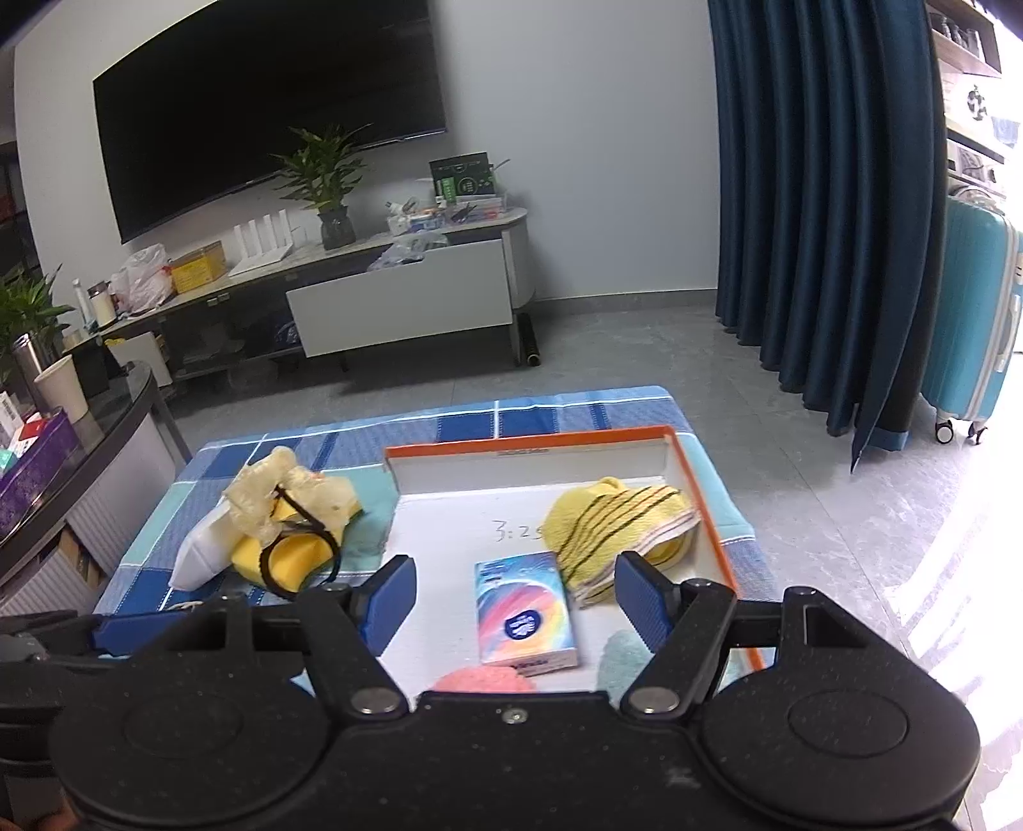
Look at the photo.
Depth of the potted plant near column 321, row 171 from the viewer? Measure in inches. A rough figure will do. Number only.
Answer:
46
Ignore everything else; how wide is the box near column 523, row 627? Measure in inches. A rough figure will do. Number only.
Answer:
2
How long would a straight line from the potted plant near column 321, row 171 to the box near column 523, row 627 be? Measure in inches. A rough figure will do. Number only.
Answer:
56
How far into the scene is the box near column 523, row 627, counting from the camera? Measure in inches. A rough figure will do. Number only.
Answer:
10
